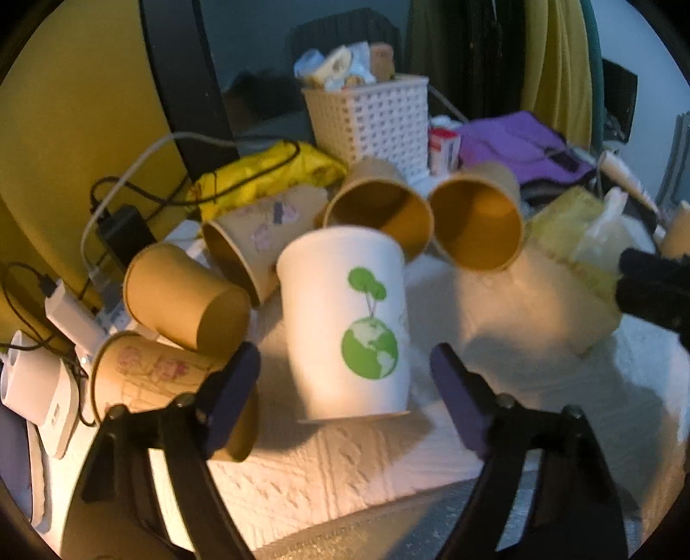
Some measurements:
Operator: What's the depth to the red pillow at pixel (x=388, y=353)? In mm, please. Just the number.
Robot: no red pillow in view
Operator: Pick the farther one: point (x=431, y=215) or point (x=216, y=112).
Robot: point (x=216, y=112)
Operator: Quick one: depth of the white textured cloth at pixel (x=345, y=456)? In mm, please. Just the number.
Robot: 116
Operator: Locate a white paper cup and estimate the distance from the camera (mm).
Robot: (x=345, y=323), 103 millimetres
